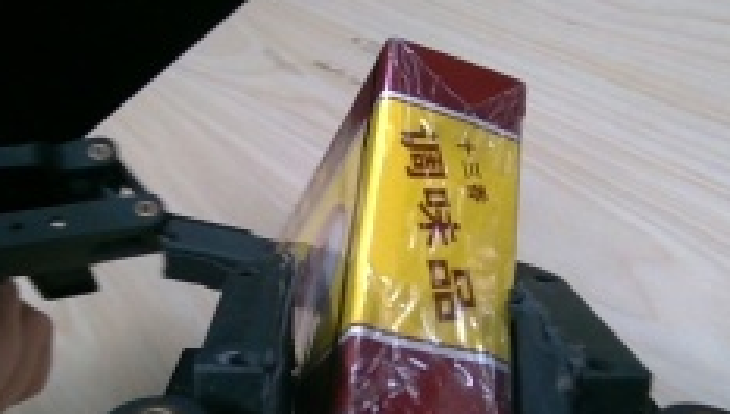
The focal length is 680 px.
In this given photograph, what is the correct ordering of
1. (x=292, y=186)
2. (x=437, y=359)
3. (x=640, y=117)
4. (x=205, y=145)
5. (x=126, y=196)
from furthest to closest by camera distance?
(x=205, y=145), (x=292, y=186), (x=640, y=117), (x=126, y=196), (x=437, y=359)

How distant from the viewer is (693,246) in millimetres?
240

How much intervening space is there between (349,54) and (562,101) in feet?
0.430

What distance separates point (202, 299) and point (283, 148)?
9.3 centimetres

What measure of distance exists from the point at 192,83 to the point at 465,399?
384mm

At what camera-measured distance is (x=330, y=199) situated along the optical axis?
13.0 centimetres

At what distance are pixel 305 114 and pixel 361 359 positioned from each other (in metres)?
0.292

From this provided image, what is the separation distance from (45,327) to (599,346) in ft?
0.633

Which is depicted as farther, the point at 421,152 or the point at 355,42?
the point at 355,42

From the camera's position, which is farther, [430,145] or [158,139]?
[158,139]

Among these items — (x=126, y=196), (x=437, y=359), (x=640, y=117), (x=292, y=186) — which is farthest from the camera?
(x=292, y=186)

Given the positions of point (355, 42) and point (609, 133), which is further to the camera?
point (355, 42)

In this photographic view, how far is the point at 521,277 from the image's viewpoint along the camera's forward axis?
100 millimetres

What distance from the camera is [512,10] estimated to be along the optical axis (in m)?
0.358

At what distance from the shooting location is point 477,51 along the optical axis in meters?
0.348

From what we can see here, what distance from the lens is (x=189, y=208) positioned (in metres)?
0.355

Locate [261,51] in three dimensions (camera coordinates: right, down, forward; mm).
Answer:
(-65, -96, 427)

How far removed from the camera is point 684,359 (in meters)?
0.216

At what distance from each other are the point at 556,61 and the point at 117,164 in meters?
0.214

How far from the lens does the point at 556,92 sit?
311mm

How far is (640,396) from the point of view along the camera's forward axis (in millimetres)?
74

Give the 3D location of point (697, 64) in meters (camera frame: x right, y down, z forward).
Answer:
(0.135, -0.058, 0.291)

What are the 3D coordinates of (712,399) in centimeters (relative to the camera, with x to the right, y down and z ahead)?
(10.3, 5.8, 20.5)
